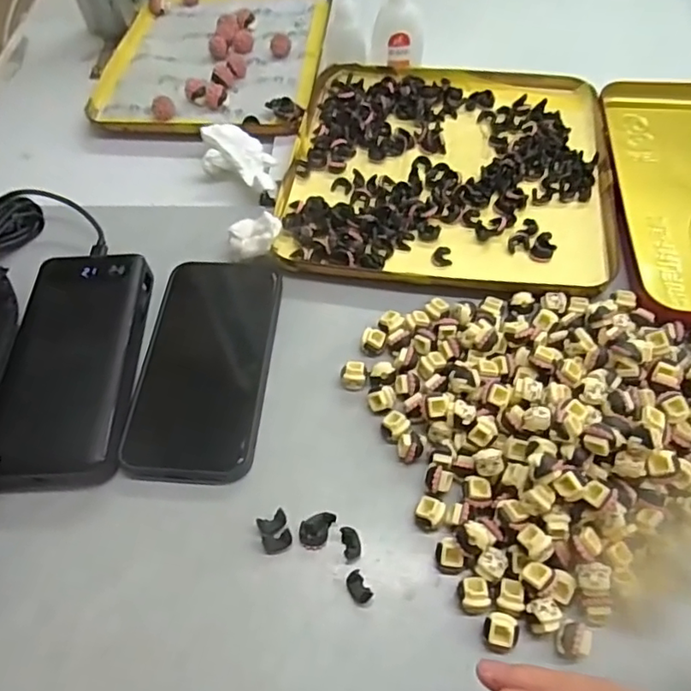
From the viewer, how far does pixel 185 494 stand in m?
0.330

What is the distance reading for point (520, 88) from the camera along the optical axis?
506mm

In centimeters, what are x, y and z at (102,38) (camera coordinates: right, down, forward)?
(-25.6, -32.4, 60.6)

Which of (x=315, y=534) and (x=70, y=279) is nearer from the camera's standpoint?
(x=315, y=534)

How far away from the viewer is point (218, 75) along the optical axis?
537mm

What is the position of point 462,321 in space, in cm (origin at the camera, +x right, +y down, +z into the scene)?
(7.5, -1.6, 37.2)

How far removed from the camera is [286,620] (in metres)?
0.292

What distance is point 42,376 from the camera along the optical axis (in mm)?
345

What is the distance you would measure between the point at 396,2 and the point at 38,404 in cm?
42.3

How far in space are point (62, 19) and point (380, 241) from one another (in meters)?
0.473

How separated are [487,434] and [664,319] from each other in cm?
15.1

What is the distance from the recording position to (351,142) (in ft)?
1.564

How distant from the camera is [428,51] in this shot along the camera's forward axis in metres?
0.888

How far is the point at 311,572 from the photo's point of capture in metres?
0.302

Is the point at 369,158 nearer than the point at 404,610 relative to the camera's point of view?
No

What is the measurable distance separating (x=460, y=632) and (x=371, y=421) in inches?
4.77

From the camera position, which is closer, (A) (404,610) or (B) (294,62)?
(A) (404,610)

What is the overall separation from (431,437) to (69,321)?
239mm

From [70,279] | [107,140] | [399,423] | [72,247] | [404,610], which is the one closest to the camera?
[404,610]

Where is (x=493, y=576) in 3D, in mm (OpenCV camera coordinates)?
(74, 115, 286)

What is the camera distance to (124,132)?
50.7 cm

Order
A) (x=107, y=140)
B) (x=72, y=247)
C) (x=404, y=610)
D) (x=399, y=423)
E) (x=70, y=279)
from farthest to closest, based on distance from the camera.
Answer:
1. (x=107, y=140)
2. (x=72, y=247)
3. (x=70, y=279)
4. (x=399, y=423)
5. (x=404, y=610)

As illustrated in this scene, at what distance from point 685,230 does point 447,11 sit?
0.596 metres
